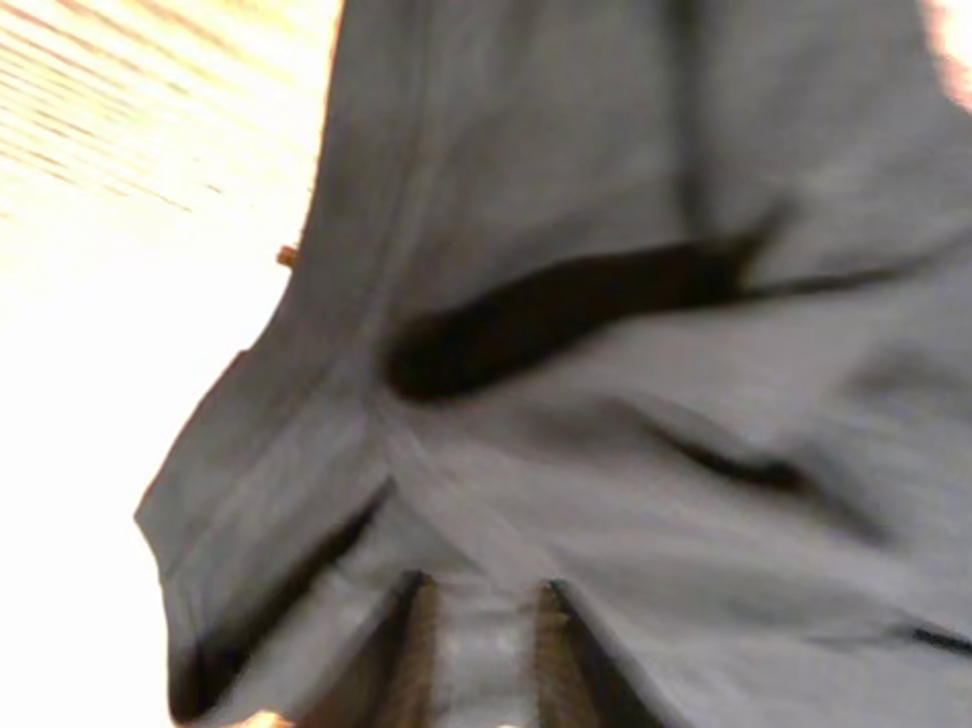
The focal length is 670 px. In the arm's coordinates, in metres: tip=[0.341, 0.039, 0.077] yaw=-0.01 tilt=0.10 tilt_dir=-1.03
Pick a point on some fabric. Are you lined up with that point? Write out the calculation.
Fabric: at (694, 358)
Spot straight below the gripper: (471, 337)
Gap right in the picture ≈ 0.056 m
Gap up in the picture ≈ -0.006 m
Picture right, in the arm's axes = (cos(yaw), sin(yaw)) = (cos(-0.01), sin(-0.01)) = (1.000, -0.010)
Picture up, in the arm's axes = (-sin(yaw), cos(yaw)) = (0.010, 1.000)
Move = gap right × picture right + gap up × picture up = 0.056 × (1.000, -0.010) + (-0.006) × (0.010, 1.000) = (0.056, -0.007) m
Target = tip + move = (0.341, 0.039) + (0.056, -0.007) = (0.397, 0.032) m
Length of the move = √(0.056² + (-0.007)²) = 0.056 m
Lined up (within 0.02 m)? 0.056 ≥ 0.02, so no
